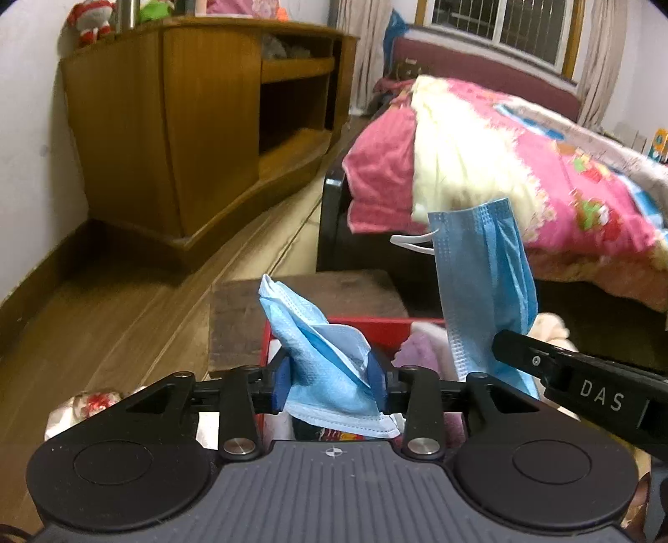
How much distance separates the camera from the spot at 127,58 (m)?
Depth: 0.394 m.

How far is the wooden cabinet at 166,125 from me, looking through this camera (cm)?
49.4 cm.

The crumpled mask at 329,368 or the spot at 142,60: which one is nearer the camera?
Should be the crumpled mask at 329,368.

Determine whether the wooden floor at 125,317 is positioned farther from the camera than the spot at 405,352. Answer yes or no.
yes

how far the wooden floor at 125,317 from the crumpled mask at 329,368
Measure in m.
About 0.726 m.

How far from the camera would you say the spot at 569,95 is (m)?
The camera is 1.720 m from the spot at 569,95.

